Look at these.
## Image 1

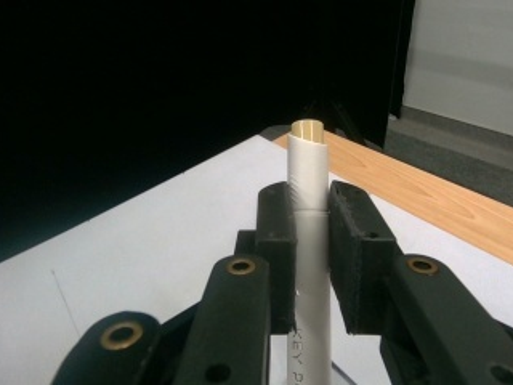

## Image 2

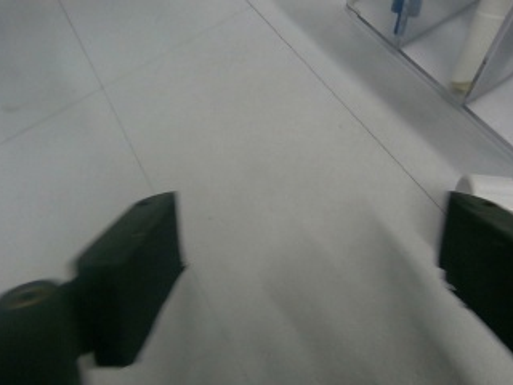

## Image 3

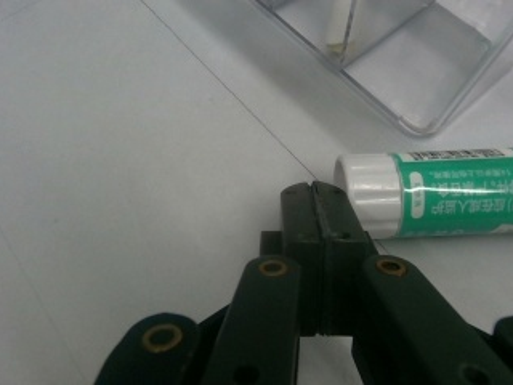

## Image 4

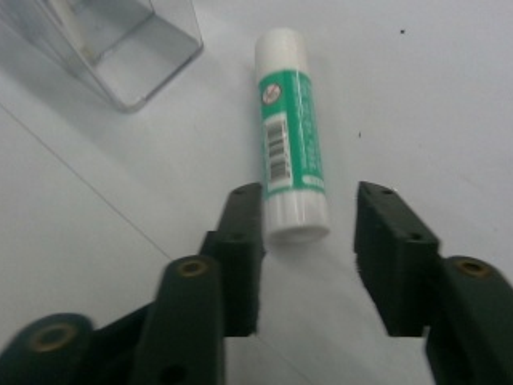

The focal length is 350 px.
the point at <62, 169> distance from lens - 6.7 in
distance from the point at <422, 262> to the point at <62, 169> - 6.5 in
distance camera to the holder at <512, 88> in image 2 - 5.5 in
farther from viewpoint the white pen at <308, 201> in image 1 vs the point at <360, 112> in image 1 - the point at <360, 112> in image 1
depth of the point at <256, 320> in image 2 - 4.9 in
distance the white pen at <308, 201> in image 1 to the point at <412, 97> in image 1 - 72.9 in
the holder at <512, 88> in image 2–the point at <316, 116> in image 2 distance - 3.3 in
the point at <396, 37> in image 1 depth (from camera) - 45.5 in
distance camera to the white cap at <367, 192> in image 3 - 3.5 in
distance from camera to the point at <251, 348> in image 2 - 4.7 in
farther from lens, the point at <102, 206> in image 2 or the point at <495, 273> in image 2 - the point at <102, 206> in image 2
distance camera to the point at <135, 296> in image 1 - 12.2 in
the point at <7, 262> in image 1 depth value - 14.5 in
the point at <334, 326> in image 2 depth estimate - 4.6 in
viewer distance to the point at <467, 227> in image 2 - 3.1 in
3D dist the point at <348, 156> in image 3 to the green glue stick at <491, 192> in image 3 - 1.5 in
